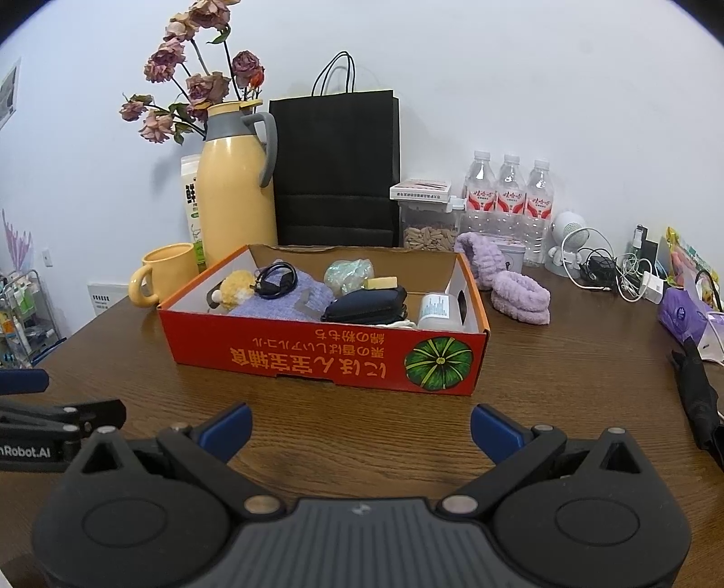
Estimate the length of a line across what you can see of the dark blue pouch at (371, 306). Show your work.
Real size ≈ 7.3 cm
Opposite edges: (326, 308), (405, 305)
Size in pixels = √((405 - 326)² + (308 - 305)²) = 79 px
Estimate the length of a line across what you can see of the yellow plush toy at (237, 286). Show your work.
Real size ≈ 4.8 cm
Opposite edges: (220, 298), (254, 276)
Size in pixels = √((254 - 220)² + (298 - 276)²) = 40 px
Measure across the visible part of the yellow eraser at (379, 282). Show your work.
Real size ≈ 3.5 cm
Opposite edges: (364, 284), (397, 281)
Size in pixels = √((397 - 364)² + (284 - 281)²) = 33 px
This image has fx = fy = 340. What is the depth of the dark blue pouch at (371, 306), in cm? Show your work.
Distance = focal length · real size / size in pixels = 340 · 7.3 / 79 = 31.4 cm
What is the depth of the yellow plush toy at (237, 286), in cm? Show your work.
Distance = focal length · real size / size in pixels = 340 · 4.8 / 40 = 40.8 cm
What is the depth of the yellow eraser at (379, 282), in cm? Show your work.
Distance = focal length · real size / size in pixels = 340 · 3.5 / 33 = 36.1 cm
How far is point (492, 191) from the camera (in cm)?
58.9
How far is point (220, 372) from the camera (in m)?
0.332
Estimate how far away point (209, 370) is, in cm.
33.4
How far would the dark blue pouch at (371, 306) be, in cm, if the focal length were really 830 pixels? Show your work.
Distance = focal length · real size / size in pixels = 830 · 7.3 / 79 = 76.7 cm
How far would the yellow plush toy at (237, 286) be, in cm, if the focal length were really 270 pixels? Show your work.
Distance = focal length · real size / size in pixels = 270 · 4.8 / 40 = 32.4 cm
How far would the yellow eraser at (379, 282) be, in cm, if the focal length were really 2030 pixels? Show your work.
Distance = focal length · real size / size in pixels = 2030 · 3.5 / 33 = 215.3 cm
